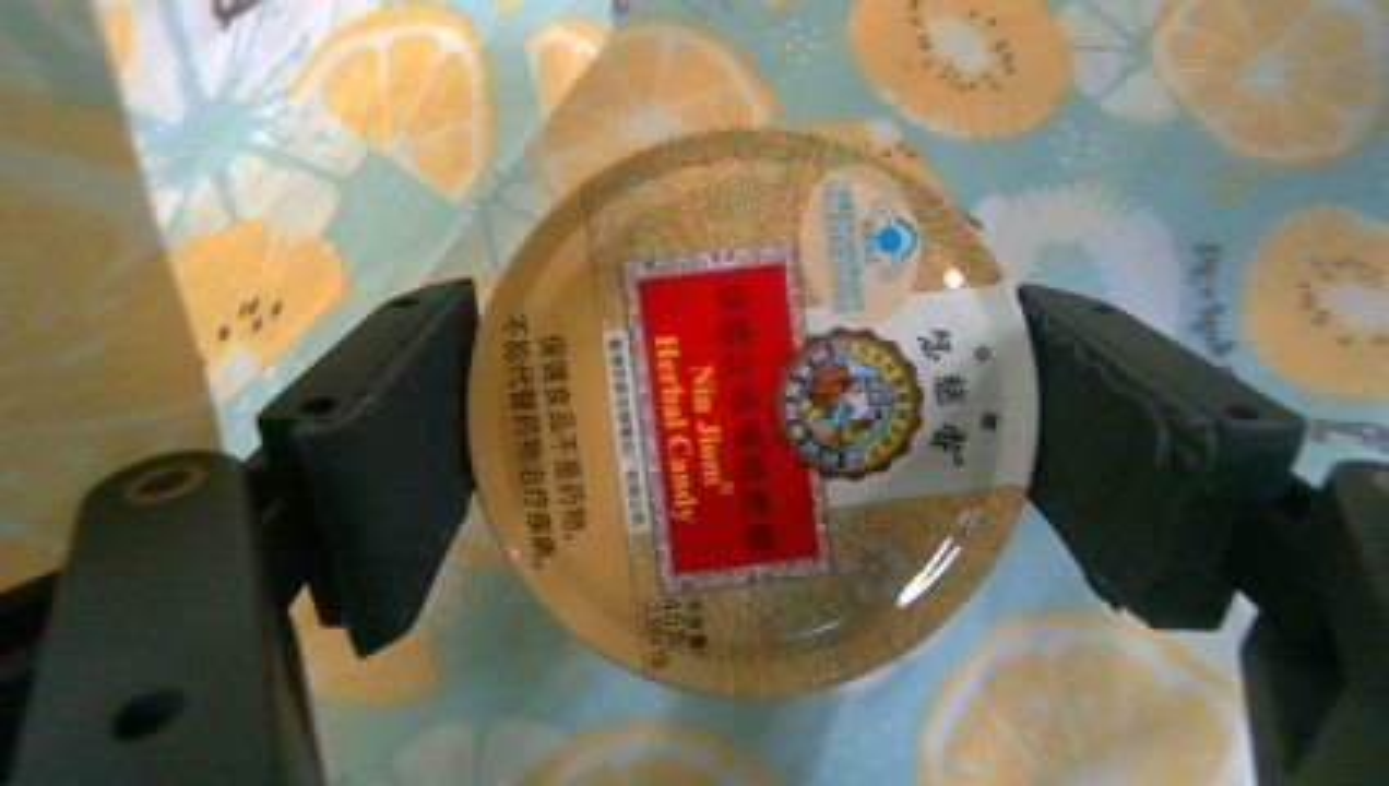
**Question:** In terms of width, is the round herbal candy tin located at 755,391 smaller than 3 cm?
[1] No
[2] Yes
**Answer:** [1]

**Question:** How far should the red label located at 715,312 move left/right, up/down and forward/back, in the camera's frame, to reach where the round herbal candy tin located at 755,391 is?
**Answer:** 0.4 cm right; 0.9 cm down; 0.0 cm forward.

